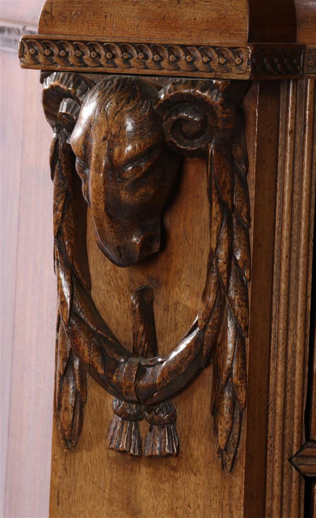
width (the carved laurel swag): 11 centimetres
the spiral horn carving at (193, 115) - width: 4 centimetres
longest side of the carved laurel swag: 20 centimetres
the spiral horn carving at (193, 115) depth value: 76 centimetres
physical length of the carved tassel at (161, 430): 3 centimetres
